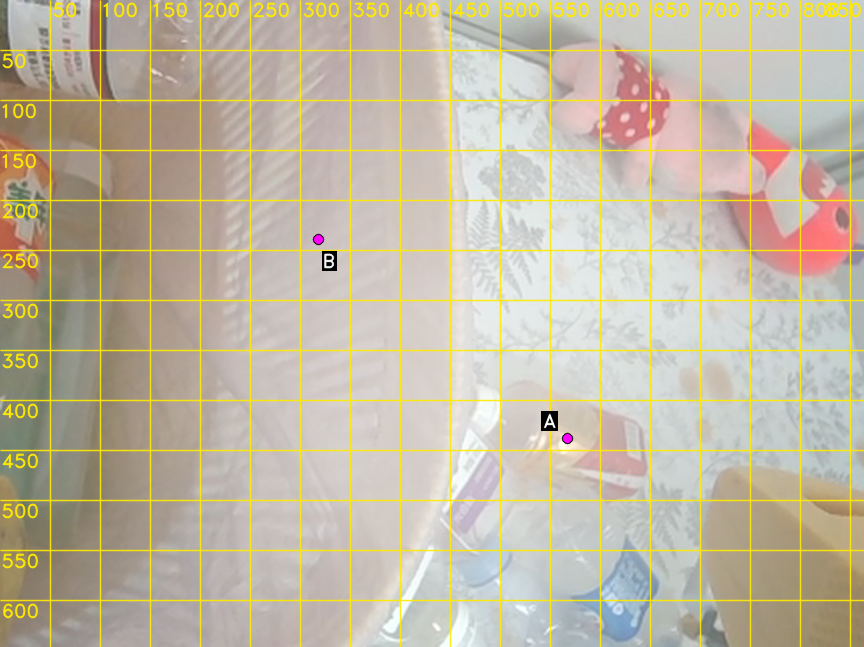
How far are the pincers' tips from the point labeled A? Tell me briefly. The gap between the jaw tips and the point labeled A is about 43.8cm.
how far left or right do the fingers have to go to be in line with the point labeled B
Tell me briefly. The left/right gap between the gripper fingers and the point labeled B measures 1.1cm left.
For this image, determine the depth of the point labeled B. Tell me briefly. Relative to the camera, the point labeled B sits at a depth of 20.6cm.
